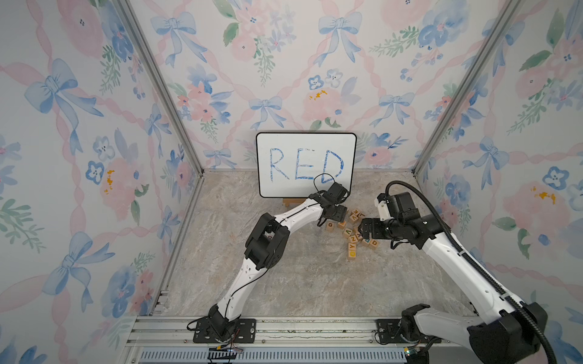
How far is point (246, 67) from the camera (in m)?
0.863
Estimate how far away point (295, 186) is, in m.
1.018
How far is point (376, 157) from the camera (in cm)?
121.1
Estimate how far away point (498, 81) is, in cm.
77.5
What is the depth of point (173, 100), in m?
0.956
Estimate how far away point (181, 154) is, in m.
1.101
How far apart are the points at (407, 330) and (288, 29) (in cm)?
103.7
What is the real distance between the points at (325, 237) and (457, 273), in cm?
55.3
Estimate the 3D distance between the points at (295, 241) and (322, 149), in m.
0.410
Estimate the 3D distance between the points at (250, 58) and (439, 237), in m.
0.844
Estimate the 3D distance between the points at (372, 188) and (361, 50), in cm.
62.0
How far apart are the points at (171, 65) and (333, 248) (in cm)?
95.3
